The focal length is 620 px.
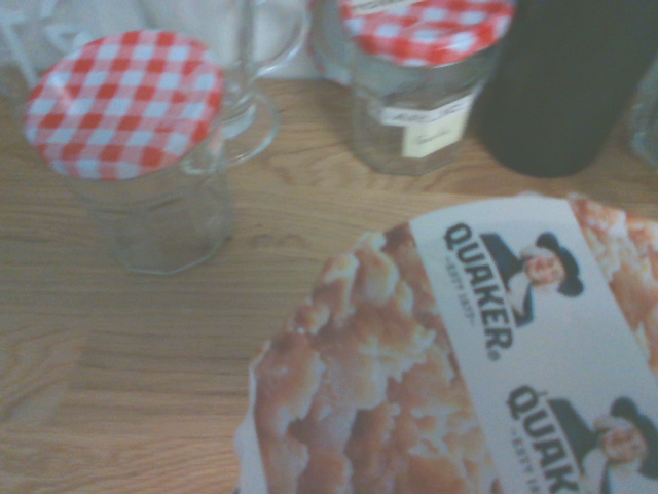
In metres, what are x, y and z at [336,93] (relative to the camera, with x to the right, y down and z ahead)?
(0.006, -0.111, 0.444)

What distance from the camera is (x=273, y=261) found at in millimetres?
361

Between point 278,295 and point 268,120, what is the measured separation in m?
0.136

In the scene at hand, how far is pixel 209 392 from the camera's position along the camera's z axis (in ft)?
1.039

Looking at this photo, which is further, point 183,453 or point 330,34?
point 330,34

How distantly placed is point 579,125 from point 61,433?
0.319 m

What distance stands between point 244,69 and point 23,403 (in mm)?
223

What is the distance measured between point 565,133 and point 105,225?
258 millimetres

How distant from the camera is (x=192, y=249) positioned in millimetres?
347

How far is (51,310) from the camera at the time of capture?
349 millimetres

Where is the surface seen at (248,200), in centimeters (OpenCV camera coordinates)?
(-5.0, -3.0, 38.7)

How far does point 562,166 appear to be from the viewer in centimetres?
38.1

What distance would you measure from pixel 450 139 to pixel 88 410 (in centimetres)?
24.9

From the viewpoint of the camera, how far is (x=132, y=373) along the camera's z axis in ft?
1.068

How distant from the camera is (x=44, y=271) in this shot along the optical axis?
0.364m

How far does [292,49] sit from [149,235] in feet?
0.563

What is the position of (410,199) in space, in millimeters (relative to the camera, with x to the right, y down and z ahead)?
(51, -30, 384)

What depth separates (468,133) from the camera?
1.355 ft

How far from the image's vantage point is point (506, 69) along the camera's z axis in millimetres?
349
